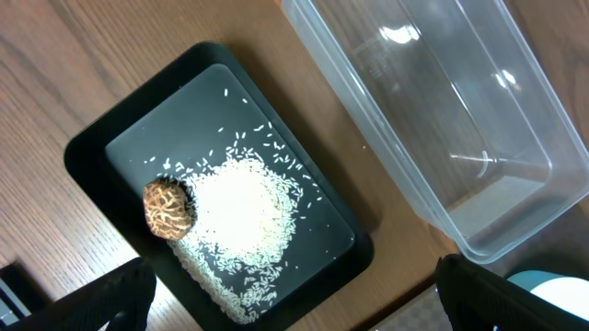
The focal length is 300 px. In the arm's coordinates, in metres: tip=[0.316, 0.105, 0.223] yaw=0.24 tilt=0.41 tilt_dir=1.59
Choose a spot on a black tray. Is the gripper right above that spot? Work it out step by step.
Black tray: at (168, 116)
Spot straight below the gripper: (275, 185)
Gap right in the image ~ -0.112 m
Gap up in the image ~ 0.073 m
Image right, in the arm's axes = (cos(yaw), sin(yaw)) = (cos(0.24), sin(0.24)) = (0.971, 0.238)
Image up, in the arm's axes = (-sin(yaw), cos(yaw)) = (-0.238, 0.971)
Move = gap right * image right + gap up * image up = -0.112 * (0.971, 0.238) + 0.073 * (-0.238, 0.971) = (-0.126, 0.044) m
New position = tip + move = (0.316, 0.105) + (-0.126, 0.044) = (0.190, 0.149) m
Distance to move = sqrt((-0.126)**2 + 0.044**2) = 0.133 m
Lined up (within 0.02 m)? 0.133 >= 0.02, so no
